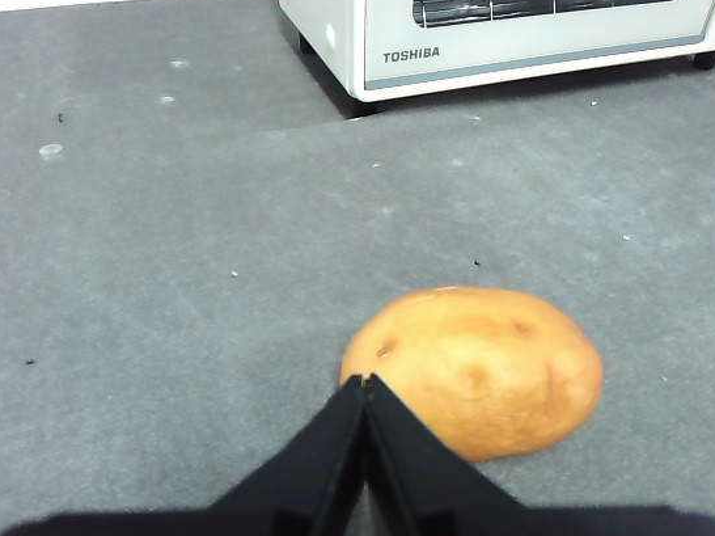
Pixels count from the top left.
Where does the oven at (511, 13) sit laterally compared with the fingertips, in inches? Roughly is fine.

4 inches right.

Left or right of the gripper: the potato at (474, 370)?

Right.

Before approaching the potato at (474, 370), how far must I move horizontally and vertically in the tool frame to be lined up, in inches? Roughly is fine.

1 inch right, 1 inch down.

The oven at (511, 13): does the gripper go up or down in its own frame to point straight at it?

Shift up.

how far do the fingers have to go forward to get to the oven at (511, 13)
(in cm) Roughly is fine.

35 centimetres.

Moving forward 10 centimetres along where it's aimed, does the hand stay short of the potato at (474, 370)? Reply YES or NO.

NO.

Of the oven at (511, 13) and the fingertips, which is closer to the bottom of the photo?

The fingertips are nearer the bottom of the photo than the oven at (511, 13).

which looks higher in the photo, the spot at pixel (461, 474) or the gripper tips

In the photo, the gripper tips appear higher than the spot at pixel (461, 474).

